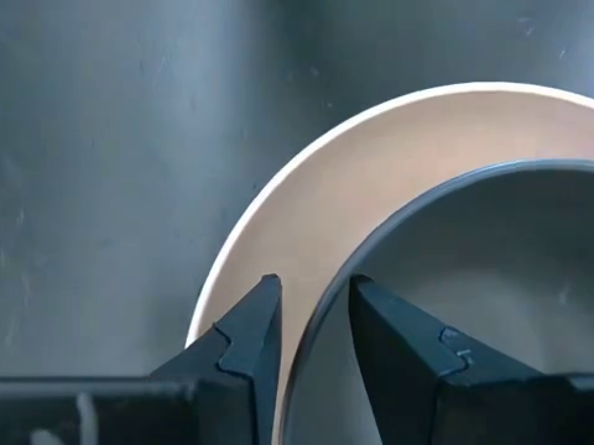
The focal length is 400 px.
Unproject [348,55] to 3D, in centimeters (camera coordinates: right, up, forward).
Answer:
(2.3, 7.5, 18.1)

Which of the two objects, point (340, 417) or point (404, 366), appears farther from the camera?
point (340, 417)

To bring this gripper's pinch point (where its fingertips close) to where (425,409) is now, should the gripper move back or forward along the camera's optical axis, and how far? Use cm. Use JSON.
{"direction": "back", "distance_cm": 4.5}

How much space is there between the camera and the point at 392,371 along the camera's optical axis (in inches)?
3.01

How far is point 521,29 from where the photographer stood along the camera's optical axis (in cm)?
19.0

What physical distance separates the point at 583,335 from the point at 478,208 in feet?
0.197

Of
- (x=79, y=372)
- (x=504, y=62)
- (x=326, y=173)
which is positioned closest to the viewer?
(x=326, y=173)

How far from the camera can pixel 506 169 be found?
0.363 ft

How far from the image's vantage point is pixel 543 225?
0.398ft

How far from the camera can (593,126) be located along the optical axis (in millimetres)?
115

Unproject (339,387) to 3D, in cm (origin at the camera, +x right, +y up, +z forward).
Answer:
(1.2, -4.9, 11.7)

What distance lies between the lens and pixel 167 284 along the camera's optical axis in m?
0.164

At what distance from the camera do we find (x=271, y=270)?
113mm

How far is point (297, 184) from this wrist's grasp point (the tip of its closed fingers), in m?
0.031

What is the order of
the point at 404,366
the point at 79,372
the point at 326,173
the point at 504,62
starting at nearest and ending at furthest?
1. the point at 404,366
2. the point at 326,173
3. the point at 79,372
4. the point at 504,62

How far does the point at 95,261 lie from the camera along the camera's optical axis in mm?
163

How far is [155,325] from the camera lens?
0.162 meters

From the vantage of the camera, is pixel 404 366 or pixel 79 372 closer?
pixel 404 366

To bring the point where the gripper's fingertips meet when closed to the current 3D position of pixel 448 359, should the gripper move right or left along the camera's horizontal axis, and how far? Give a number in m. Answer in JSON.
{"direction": "right", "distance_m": 0.018}

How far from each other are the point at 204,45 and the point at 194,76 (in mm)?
15

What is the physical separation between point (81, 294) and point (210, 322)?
0.086 metres

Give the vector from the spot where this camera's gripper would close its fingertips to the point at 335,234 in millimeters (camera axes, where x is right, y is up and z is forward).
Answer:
(6, 17, 9)

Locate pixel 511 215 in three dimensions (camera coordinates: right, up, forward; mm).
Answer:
(63, 2, 119)

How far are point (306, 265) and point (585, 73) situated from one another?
172 mm

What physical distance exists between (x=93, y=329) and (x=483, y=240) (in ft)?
0.491
